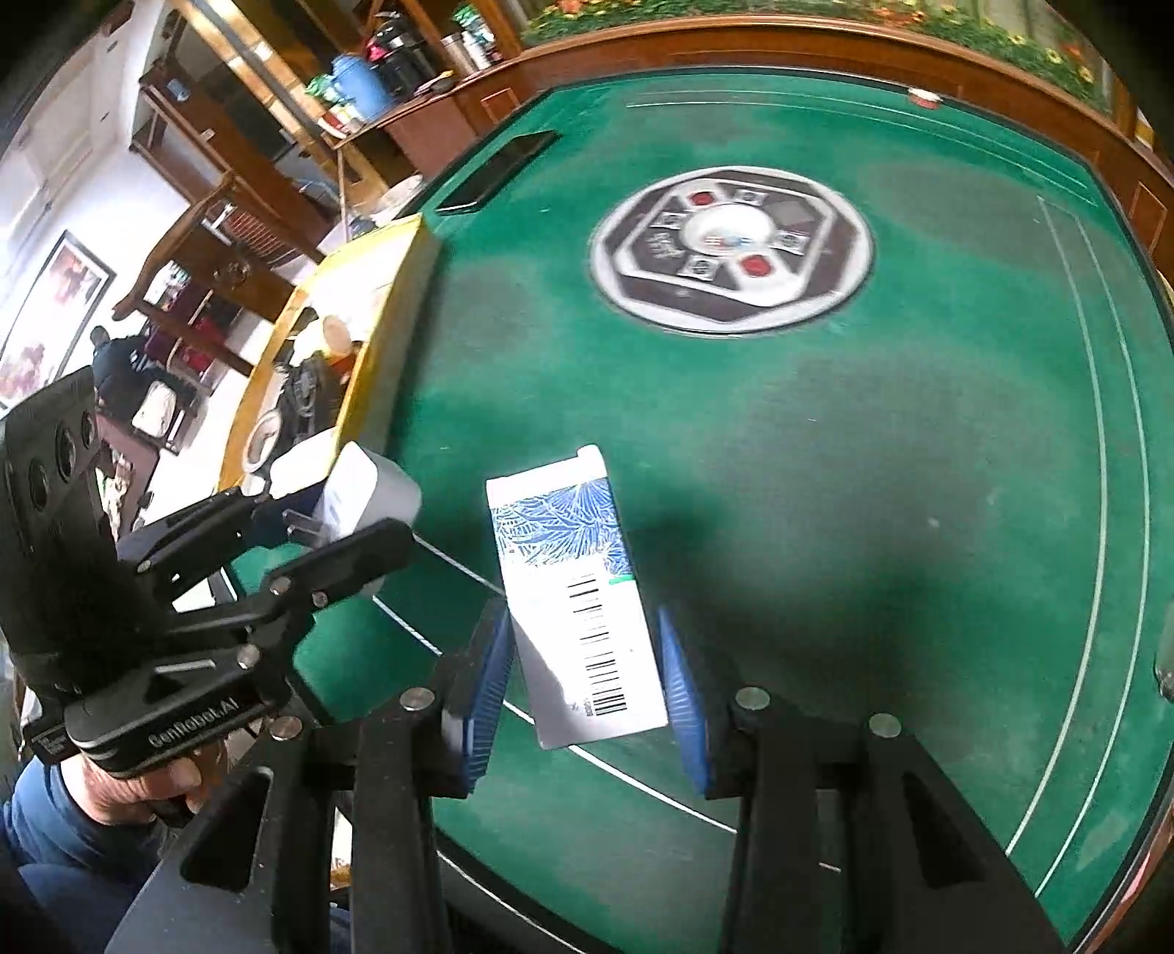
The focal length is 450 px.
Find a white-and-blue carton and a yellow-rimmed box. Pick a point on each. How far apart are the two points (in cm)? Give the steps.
White-and-blue carton: at (580, 588), depth ≈ 11.3 cm
Yellow-rimmed box: at (382, 316), depth ≈ 27.7 cm
Gap in the image plane ≈ 20.3 cm
Depth gap = 27.7 − 11.3 = 16.4 cm
Total distance = √(gap in the image plane² + depth gap²) = √(20.3² + 16.4²) = 26.1 cm
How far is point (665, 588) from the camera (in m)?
0.187
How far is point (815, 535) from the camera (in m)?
0.172
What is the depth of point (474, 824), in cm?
17.1
